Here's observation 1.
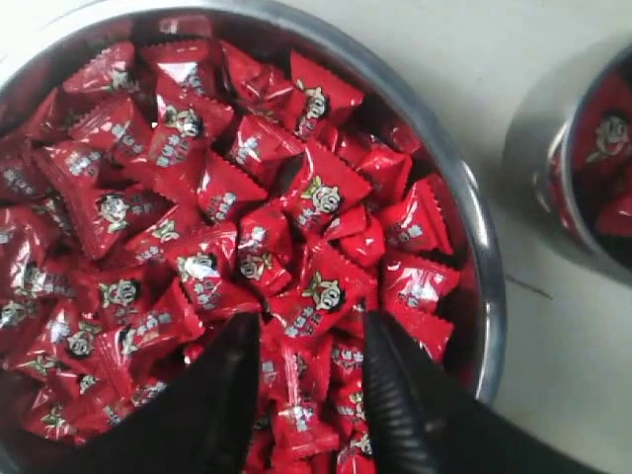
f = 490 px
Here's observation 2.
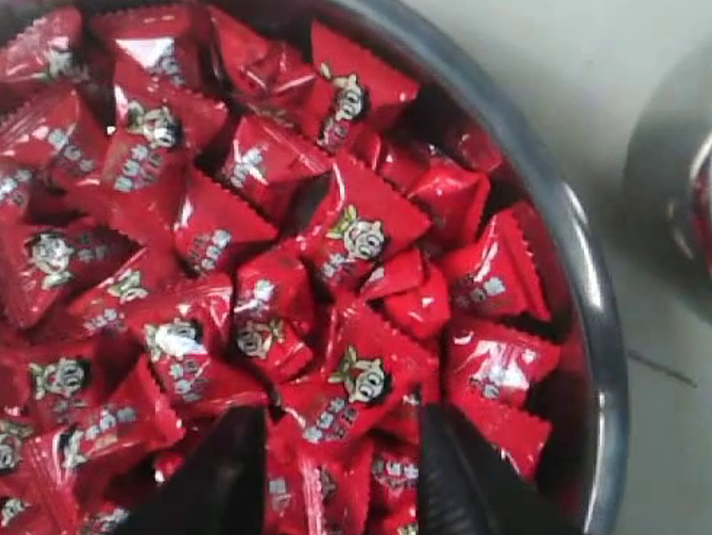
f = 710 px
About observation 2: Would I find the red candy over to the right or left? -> Right.
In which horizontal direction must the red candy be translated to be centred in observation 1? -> Left.
